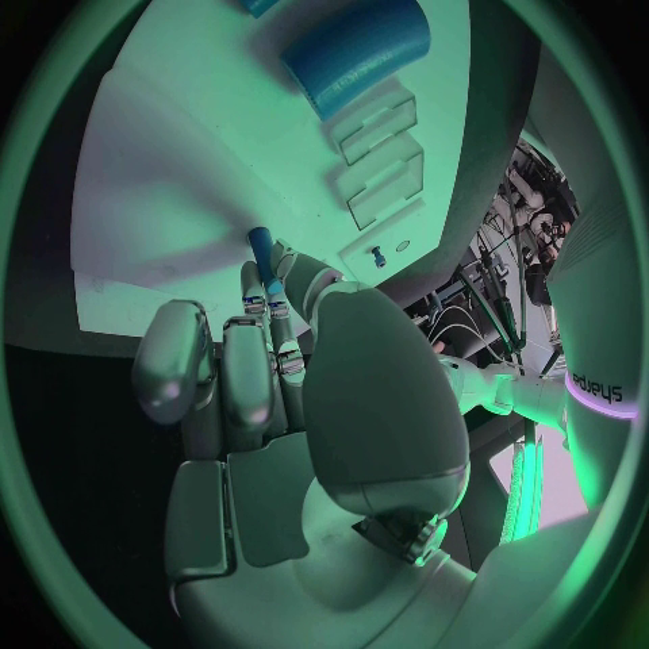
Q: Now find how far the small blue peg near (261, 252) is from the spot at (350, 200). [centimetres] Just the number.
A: 7.5
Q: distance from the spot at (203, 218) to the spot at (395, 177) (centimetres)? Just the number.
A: 14.7
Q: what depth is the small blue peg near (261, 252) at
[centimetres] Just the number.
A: 12.3
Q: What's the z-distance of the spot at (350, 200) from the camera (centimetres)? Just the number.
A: 12.8
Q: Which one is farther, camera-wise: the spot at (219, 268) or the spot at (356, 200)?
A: spot at (219, 268)
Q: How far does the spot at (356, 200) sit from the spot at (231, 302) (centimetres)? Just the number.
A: 16.2
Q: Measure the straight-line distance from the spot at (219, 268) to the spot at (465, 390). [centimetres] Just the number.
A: 46.6
